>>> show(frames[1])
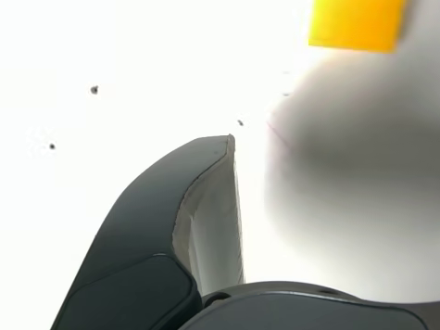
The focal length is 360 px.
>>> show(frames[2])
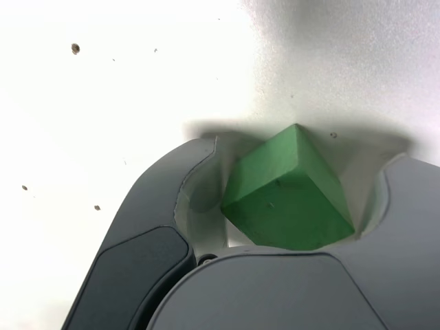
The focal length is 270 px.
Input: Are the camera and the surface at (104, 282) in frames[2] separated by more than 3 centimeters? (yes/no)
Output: yes
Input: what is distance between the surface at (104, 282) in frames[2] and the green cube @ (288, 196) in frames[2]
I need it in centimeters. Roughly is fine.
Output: 7 centimeters
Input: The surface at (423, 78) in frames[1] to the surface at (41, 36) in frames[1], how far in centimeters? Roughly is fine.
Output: 24 centimeters
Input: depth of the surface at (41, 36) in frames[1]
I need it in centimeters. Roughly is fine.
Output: 24 centimeters
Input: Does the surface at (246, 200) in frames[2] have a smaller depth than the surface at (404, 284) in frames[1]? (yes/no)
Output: yes
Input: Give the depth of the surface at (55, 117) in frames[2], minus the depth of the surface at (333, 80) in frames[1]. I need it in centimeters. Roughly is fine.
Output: -5 centimeters
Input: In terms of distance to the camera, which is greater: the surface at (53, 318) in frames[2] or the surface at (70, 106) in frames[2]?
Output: the surface at (53, 318) in frames[2]
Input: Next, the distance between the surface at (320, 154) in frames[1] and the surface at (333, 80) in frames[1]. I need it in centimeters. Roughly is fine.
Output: 5 centimeters
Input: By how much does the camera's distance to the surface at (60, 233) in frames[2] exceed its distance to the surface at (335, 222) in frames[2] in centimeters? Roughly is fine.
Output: 11 centimeters
